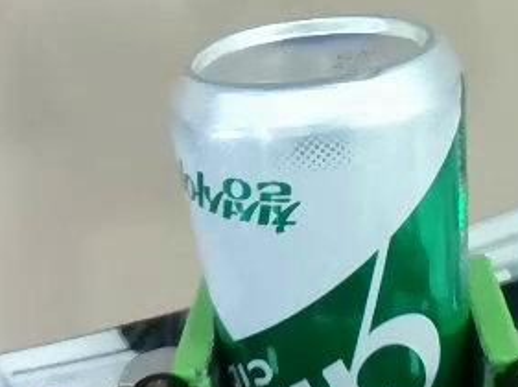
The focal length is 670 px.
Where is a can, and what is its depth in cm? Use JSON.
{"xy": [317, 129], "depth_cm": 9.6}
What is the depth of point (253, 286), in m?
0.107
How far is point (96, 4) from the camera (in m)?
0.356
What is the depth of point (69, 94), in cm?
37.6
